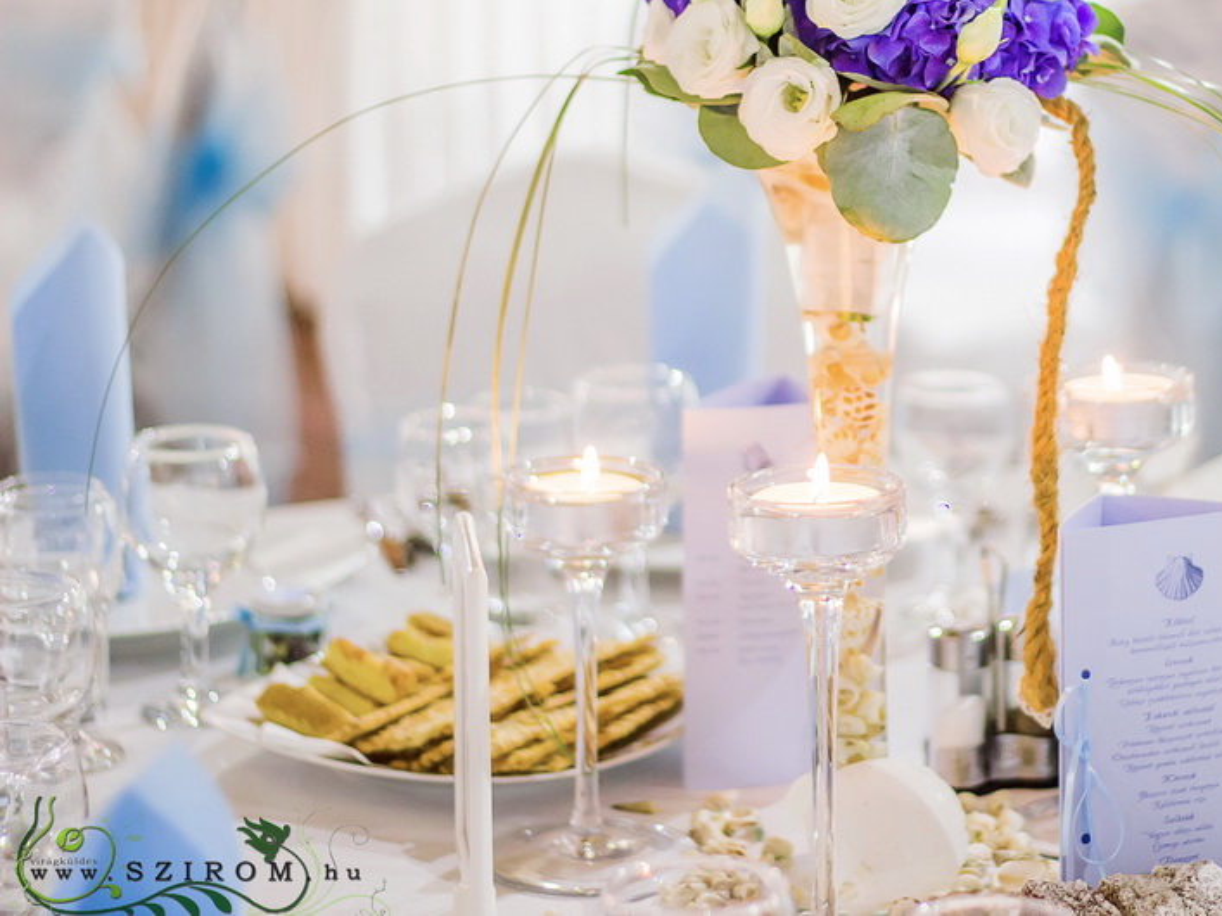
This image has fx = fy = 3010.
### How far apart, point to point, are the braided gold rope at pixel (1046,427) and the empty water glass at pixel (192,534), in cm?
57 cm

### From this vantage point, how far off is the empty water glass at pixel (192,534), in cm?
191 cm

### Give me the range from the camera to the braided gold rope at pixel (1046,427). Answer in cm.
172 cm

### Let me check the distance from the surface at (59,365) to the surface at (987,745). Answer in cm.
72 cm

### Depth reading at the surface at (1100,631), in cm?
164 cm

### The surface at (552,716) is how far from the camera, in cm?
185 cm

